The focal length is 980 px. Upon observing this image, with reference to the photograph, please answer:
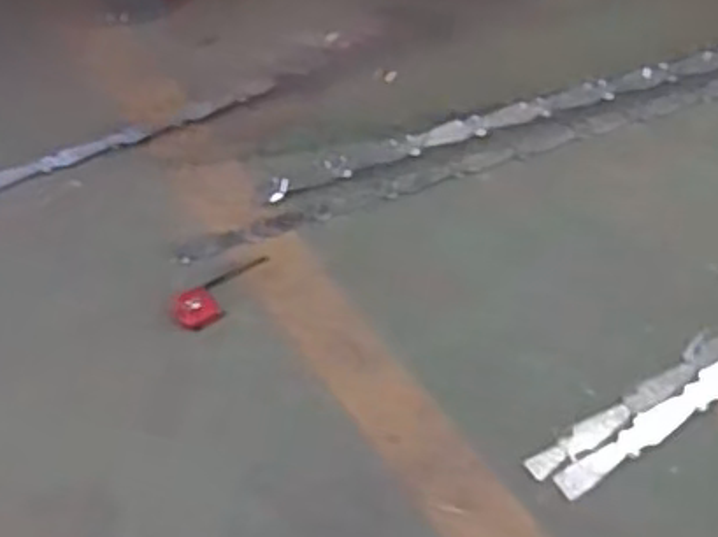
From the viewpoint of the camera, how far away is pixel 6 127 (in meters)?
1.762

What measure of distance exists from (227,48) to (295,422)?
786 mm

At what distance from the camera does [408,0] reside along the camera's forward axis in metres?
1.877

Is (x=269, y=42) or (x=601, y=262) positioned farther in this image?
(x=269, y=42)

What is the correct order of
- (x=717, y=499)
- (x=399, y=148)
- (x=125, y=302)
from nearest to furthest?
1. (x=717, y=499)
2. (x=125, y=302)
3. (x=399, y=148)

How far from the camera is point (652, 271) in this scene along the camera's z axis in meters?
1.569

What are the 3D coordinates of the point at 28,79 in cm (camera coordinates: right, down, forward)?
(-61.4, -35.1, 182.1)

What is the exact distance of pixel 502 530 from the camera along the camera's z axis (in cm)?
137.0

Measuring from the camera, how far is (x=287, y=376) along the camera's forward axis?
1.502m

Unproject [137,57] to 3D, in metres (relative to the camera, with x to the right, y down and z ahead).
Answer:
(-0.418, -0.400, 1.848)

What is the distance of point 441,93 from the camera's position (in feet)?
5.828

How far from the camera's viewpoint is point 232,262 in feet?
5.333

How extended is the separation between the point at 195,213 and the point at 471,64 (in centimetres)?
57.3

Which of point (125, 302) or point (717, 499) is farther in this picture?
point (125, 302)

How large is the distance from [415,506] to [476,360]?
29.1 cm

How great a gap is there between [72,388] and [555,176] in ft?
2.842

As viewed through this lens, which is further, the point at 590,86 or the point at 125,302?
the point at 590,86

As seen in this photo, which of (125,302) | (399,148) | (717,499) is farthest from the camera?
(399,148)

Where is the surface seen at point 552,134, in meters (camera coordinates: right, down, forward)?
(0.342, -0.238, 1.734)

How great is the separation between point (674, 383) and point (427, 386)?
0.370 metres

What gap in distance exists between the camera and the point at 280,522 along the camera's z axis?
1380mm

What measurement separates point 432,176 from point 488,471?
53.6cm

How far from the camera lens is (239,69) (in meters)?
1.831
